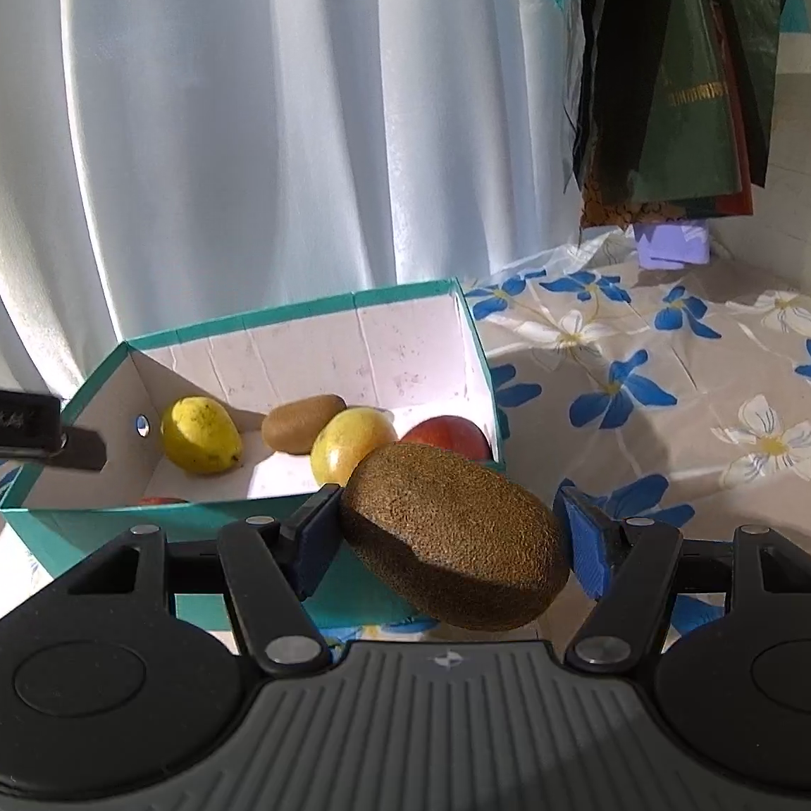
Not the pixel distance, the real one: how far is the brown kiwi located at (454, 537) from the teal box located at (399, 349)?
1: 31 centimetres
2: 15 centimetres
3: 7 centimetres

1

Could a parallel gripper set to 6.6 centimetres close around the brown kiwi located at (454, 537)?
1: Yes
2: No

1

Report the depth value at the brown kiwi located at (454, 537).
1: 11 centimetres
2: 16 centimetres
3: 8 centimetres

1

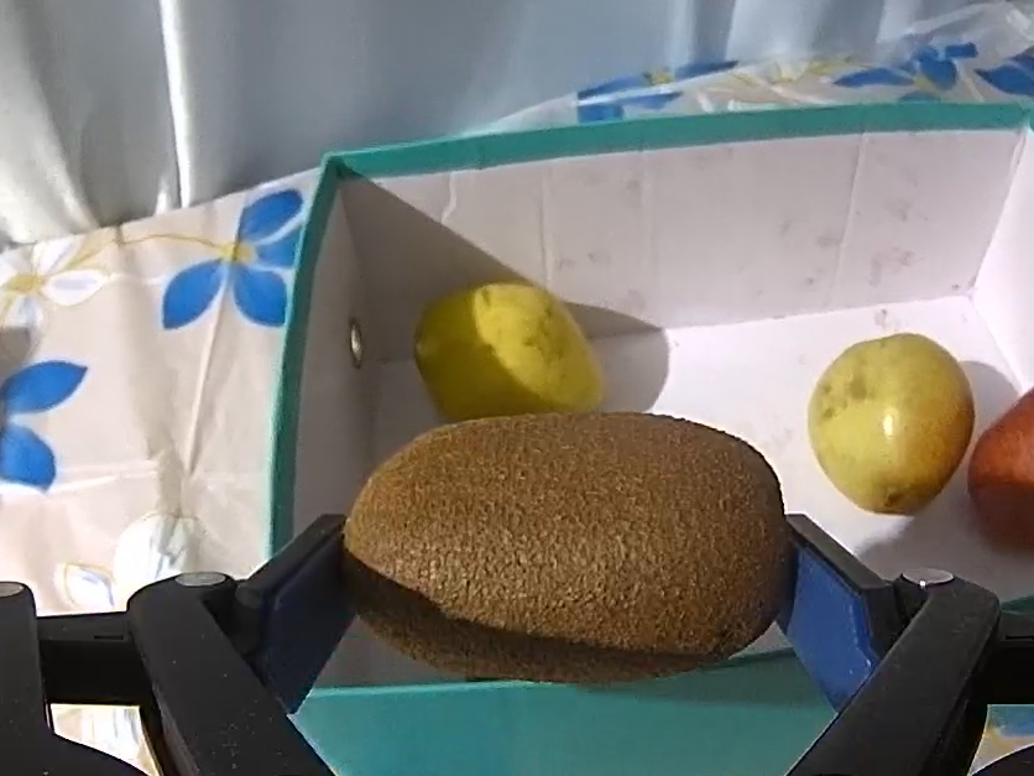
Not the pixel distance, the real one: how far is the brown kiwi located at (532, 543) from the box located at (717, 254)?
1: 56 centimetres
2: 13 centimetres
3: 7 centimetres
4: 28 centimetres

4

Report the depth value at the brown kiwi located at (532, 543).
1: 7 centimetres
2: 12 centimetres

2

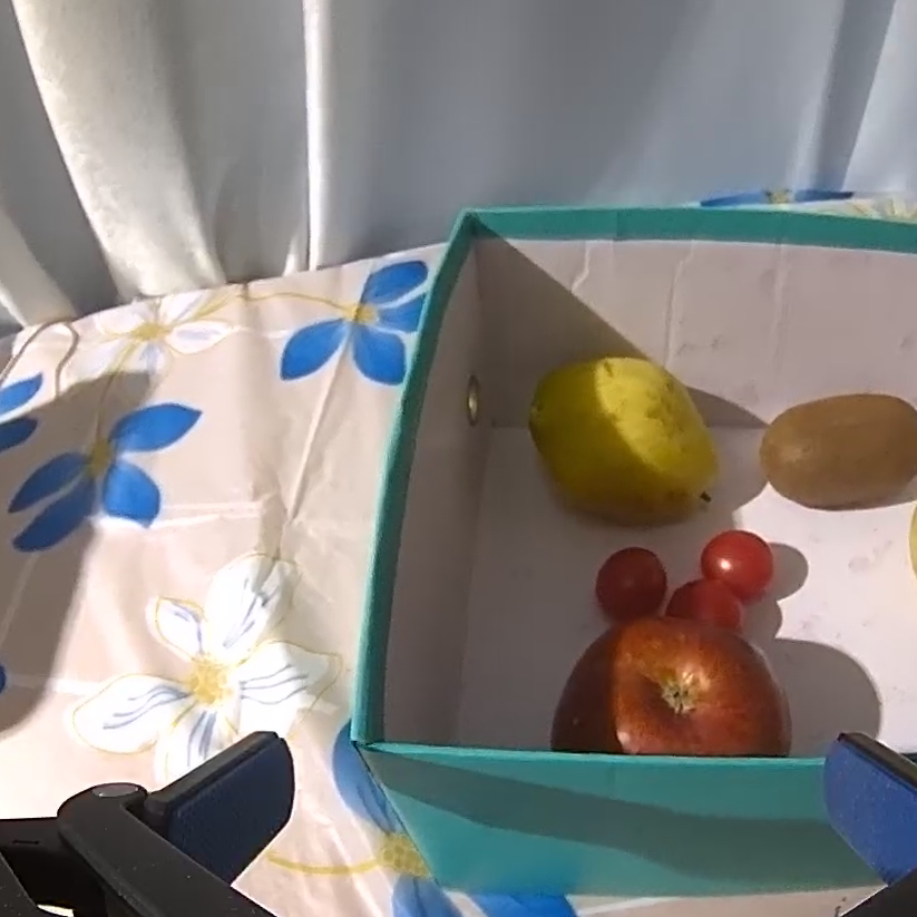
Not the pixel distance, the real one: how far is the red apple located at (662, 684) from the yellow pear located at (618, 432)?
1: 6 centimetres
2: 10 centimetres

2

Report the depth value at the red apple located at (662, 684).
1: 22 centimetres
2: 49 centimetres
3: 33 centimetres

1

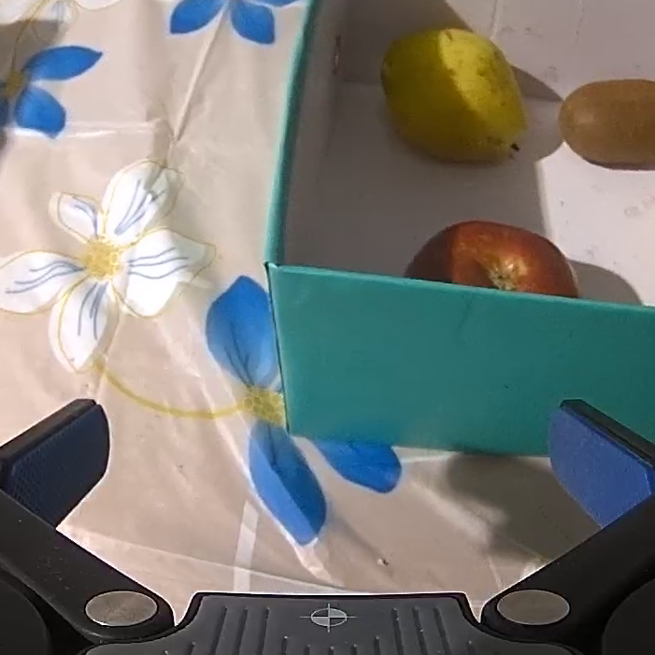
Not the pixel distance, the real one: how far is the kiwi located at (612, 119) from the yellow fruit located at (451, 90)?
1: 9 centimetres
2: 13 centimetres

1

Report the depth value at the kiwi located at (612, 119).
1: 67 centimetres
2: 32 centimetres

2

